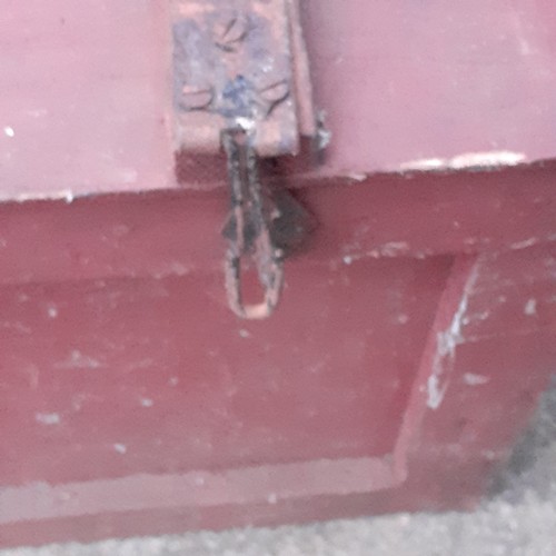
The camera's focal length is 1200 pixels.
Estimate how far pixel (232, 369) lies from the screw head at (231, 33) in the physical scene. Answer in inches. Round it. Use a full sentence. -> From the screw head at (231, 33) to pixel (232, 369) it is 7 in.
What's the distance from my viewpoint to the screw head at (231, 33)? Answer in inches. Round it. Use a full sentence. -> Seen from the camera, the screw head at (231, 33) lies at a depth of 13 in.
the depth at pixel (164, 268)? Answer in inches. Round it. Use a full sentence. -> Pixel (164, 268) lies at roughly 15 in from the camera.
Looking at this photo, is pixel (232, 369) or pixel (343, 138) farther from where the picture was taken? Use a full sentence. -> Seen from the camera, of pixel (232, 369) and pixel (343, 138) the further one is pixel (232, 369).
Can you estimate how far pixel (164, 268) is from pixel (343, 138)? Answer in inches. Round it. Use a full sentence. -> Going straight from pixel (343, 138) to pixel (164, 268) covers 3 in.
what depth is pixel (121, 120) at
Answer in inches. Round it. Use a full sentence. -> The camera sees pixel (121, 120) at a depth of 13 in.
